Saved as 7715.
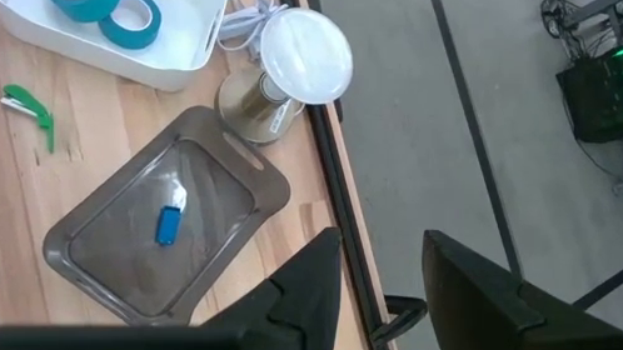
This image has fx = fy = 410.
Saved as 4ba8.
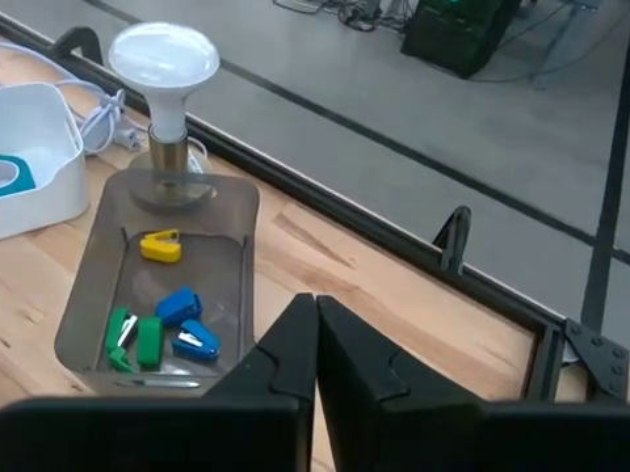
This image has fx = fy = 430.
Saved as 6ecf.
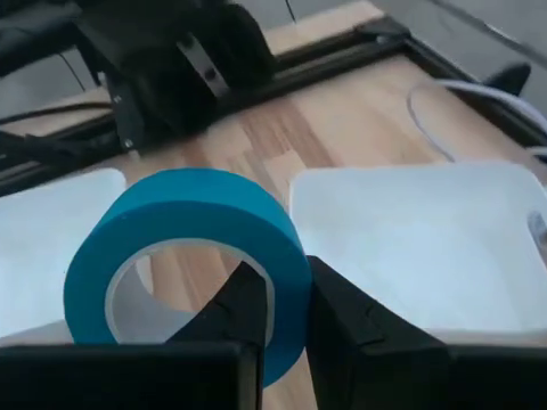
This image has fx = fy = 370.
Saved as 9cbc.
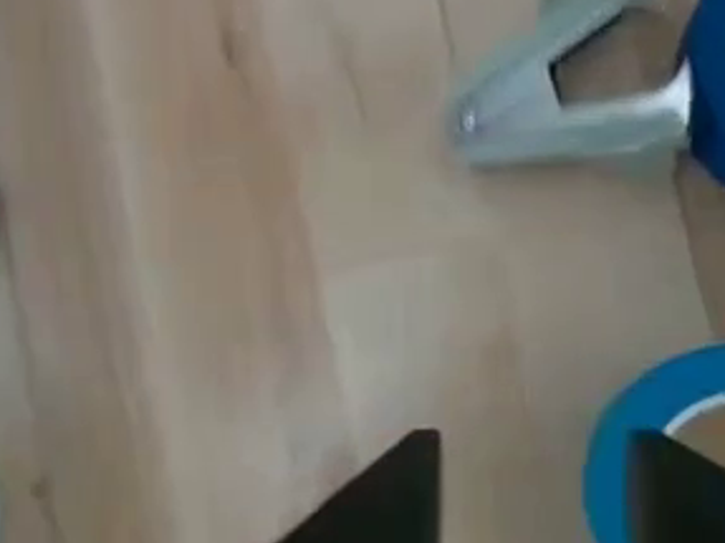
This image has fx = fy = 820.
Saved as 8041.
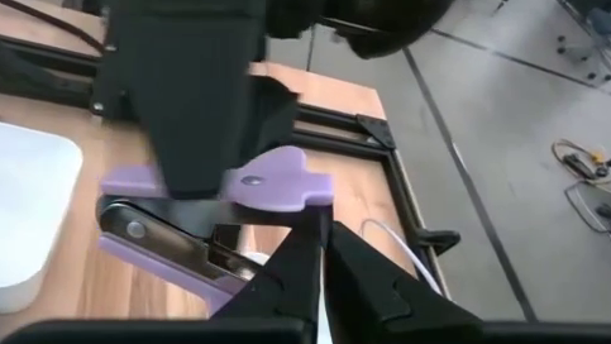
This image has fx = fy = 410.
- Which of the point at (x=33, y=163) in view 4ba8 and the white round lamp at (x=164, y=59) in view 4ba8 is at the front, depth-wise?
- the white round lamp at (x=164, y=59) in view 4ba8
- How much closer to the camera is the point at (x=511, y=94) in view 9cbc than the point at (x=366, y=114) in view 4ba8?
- 2.12 meters
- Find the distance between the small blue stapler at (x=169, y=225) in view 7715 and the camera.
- 0.44 meters
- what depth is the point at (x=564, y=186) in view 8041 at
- 2.96 meters
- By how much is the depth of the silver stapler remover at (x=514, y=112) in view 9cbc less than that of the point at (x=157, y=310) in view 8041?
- 0.20 meters
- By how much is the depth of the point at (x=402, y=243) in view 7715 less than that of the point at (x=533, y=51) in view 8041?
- 2.83 meters
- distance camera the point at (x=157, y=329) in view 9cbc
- 0.21 meters
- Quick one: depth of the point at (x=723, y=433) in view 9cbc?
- 0.18 meters
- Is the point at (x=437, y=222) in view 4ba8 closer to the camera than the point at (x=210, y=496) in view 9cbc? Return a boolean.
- false
